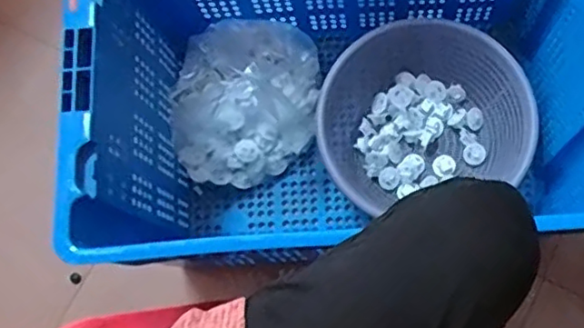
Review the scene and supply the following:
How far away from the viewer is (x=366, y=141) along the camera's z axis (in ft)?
2.977

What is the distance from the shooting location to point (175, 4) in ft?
2.930

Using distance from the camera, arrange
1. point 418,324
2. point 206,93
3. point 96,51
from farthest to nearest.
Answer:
point 206,93 > point 96,51 > point 418,324

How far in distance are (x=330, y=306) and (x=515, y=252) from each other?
0.487 ft

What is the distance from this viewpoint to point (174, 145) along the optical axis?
883 mm

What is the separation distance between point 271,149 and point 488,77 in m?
0.339

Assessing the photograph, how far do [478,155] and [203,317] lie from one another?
0.535 meters

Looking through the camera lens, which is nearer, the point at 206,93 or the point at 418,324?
the point at 418,324

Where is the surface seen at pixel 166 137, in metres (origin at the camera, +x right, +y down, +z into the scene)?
(-0.161, -0.034, 0.860)

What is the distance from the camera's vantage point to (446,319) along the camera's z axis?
16.85 inches

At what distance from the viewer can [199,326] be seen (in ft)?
1.570

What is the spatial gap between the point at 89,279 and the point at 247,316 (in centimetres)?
56.3

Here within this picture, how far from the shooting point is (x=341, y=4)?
897mm

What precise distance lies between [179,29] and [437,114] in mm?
394

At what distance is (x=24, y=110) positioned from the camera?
48.20 inches

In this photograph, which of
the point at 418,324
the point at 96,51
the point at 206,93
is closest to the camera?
the point at 418,324

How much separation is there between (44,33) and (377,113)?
0.641 m

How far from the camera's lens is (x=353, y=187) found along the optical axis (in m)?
0.899

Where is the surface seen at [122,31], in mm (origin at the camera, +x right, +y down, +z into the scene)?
(-189, -152, 757)

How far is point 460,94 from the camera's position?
2.930ft

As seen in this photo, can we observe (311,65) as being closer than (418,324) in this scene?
No

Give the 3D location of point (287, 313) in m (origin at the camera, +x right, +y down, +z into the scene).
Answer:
(-0.001, 0.112, 0.460)
